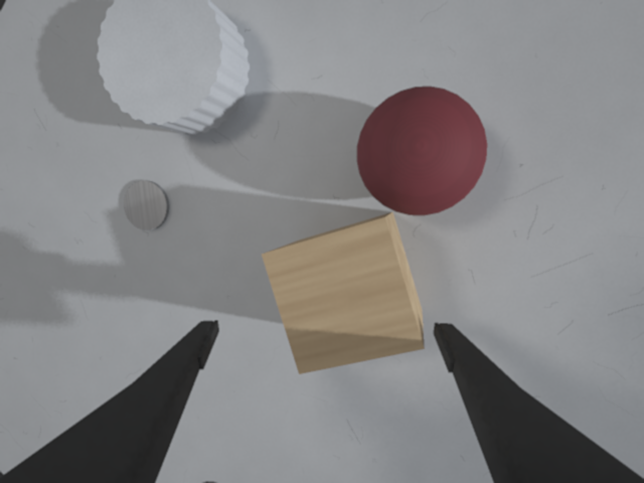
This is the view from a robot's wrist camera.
far object the cap at (x=173, y=62) vs the ball at (x=422, y=151): cap
the coin at (x=146, y=205) depth beyond the cube at (x=346, y=295) (centimetres): 5.5
depth at point (x=64, y=21) (centimetres): 17.1
